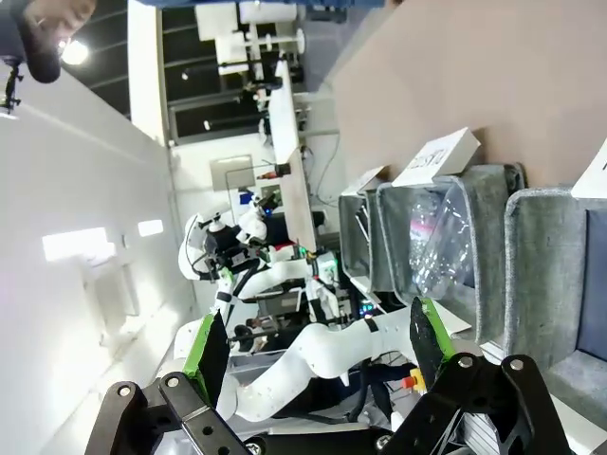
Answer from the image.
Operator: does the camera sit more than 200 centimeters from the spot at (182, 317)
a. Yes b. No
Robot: a
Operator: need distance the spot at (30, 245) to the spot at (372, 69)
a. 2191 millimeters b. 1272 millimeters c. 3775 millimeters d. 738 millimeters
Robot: a
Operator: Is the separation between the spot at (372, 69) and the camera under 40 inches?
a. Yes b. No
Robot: a
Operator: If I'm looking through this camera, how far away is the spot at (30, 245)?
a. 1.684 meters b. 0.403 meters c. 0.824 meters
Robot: a
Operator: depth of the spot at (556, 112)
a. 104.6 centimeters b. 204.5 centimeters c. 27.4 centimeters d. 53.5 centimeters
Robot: c
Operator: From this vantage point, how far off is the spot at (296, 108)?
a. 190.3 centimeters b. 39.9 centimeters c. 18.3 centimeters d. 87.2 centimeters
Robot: a
